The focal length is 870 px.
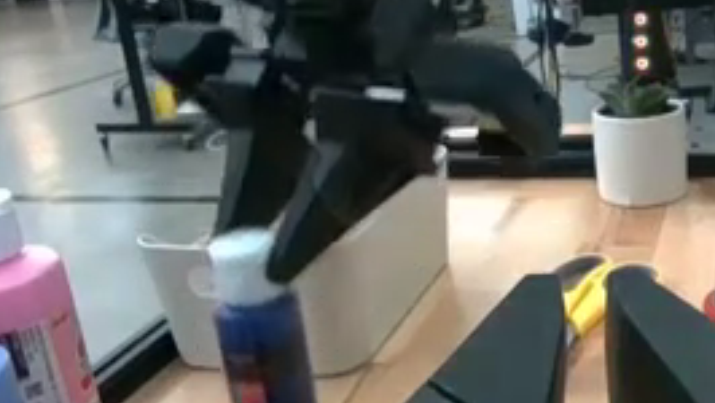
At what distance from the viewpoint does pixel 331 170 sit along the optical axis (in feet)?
1.127

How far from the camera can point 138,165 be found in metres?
4.087

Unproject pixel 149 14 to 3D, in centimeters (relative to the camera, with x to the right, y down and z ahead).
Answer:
(-89.1, -82.3, 397.5)

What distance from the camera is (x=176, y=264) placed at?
51.2cm

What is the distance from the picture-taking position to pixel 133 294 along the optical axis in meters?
2.759

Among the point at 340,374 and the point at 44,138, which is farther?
the point at 44,138

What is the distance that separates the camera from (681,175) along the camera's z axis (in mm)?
678

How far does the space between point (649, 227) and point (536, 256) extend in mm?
93

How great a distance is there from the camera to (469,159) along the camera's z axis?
80.2 centimetres

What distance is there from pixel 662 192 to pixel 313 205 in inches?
16.50

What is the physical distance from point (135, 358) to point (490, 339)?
1.579 ft

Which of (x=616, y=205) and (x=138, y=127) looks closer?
(x=616, y=205)

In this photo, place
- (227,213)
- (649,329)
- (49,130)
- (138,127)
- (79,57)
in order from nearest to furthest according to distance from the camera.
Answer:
(649,329), (227,213), (138,127), (49,130), (79,57)

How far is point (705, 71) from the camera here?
0.795m

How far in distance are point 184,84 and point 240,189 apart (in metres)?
0.065

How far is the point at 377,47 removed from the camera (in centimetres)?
35.3

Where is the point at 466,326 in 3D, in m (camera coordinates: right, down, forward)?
(0.068, 0.076, 0.533)

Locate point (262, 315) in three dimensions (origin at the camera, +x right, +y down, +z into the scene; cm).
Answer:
(-3.4, 4.3, 34.3)

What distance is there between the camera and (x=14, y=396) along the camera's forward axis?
10.93 inches

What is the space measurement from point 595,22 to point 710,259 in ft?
2.177

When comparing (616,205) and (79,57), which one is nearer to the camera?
(616,205)

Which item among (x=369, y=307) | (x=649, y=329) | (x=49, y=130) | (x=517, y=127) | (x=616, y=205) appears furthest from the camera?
(x=49, y=130)

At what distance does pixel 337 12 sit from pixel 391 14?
0.073ft
